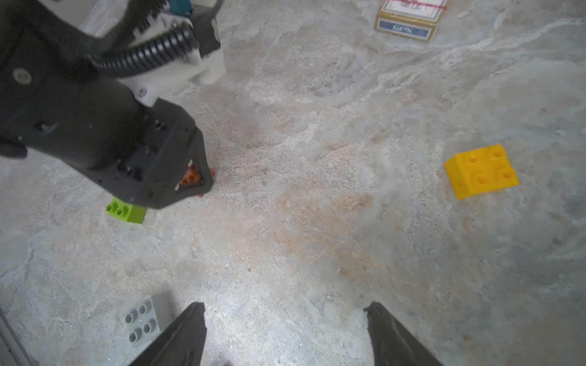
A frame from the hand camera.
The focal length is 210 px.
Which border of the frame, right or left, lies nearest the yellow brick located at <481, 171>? right
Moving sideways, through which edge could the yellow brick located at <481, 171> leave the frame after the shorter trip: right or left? right
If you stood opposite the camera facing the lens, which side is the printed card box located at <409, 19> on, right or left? left
